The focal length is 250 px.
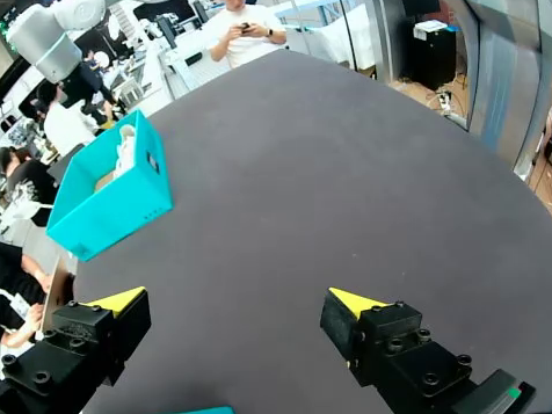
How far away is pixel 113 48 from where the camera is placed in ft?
14.312

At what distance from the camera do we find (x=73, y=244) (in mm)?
425

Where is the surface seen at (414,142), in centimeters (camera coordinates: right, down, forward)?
(29.0, -12.8, 43.6)

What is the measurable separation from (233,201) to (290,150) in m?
0.164

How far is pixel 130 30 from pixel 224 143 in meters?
6.705

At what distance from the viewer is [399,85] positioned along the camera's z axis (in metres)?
1.832

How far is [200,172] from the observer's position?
0.556 meters

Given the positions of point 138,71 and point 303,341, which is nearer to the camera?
point 303,341

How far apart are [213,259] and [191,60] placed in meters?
5.337

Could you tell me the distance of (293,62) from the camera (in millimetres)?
829

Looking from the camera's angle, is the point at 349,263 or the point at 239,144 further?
the point at 239,144

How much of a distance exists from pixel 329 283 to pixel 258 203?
0.200 meters

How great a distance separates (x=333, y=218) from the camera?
0.390 m

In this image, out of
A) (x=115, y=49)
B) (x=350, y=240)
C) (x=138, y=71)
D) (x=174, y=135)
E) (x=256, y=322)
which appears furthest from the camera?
(x=115, y=49)

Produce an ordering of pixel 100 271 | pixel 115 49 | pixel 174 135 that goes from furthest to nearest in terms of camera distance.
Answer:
pixel 115 49
pixel 174 135
pixel 100 271

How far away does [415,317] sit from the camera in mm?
72

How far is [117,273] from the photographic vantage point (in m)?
0.431

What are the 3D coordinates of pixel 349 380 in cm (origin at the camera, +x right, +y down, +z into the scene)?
(10.0, 21.3, 23.9)

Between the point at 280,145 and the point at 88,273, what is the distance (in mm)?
553

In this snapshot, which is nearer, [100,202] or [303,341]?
[303,341]

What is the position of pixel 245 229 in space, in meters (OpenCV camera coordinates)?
(-0.053, 0.038, 0.422)

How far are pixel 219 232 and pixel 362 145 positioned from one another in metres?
0.328

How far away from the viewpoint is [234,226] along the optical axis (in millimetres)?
431
